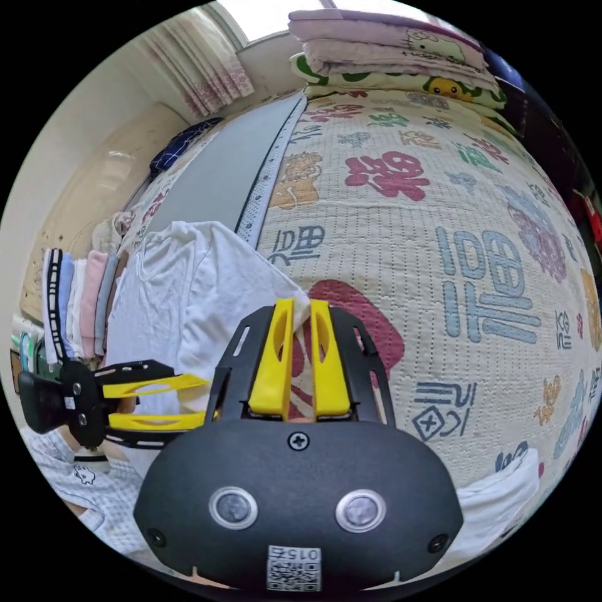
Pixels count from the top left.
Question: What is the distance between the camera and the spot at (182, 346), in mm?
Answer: The depth is 286 millimeters.

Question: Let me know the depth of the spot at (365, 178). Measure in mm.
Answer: Depth: 298 millimeters.

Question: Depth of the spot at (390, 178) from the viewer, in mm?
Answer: 280 millimeters.

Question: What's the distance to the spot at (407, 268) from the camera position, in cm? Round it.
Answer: The camera is 23 centimeters from the spot at (407, 268).

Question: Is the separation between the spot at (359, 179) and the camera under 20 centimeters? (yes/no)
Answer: No.

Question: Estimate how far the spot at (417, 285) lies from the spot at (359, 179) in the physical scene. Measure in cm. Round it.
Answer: Roughly 25 centimeters.

